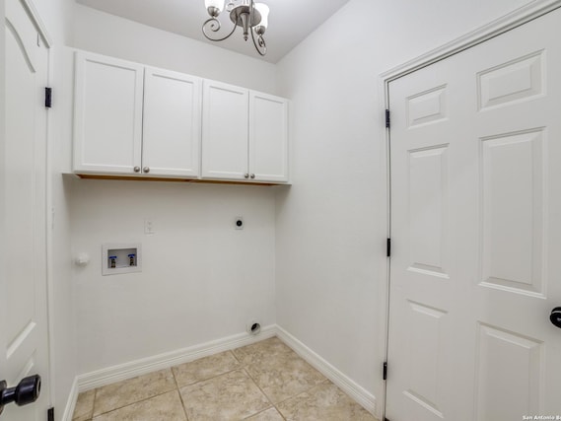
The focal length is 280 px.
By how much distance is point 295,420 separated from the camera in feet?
5.78

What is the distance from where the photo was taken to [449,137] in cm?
138

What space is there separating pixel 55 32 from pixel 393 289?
93.7 inches

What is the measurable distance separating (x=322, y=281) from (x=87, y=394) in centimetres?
189

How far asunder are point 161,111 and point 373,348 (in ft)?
7.23

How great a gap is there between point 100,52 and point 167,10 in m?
0.60

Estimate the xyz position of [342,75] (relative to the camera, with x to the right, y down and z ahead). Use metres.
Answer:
(0.46, -0.99, 2.03)

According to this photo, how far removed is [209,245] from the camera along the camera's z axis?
2.58 metres

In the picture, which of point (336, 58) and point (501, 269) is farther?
point (336, 58)

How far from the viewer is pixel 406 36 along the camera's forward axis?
5.18 ft

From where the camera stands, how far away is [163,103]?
205 cm

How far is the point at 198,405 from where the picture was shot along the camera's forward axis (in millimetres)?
1906

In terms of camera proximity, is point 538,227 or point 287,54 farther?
point 287,54

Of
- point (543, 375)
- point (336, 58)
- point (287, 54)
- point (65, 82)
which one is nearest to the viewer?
point (543, 375)

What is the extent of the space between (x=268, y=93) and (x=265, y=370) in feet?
8.47

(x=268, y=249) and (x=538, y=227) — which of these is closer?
(x=538, y=227)

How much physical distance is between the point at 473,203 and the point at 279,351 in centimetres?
210

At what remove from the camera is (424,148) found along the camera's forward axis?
1495mm

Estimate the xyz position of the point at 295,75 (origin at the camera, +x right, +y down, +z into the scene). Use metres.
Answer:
(0.14, -1.26, 2.59)

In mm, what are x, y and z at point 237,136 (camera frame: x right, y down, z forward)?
(-352, -612, 2320)

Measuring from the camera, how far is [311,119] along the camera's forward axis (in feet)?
7.75

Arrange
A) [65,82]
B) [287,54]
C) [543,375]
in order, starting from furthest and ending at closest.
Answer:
1. [287,54]
2. [65,82]
3. [543,375]

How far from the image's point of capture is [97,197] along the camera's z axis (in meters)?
2.14
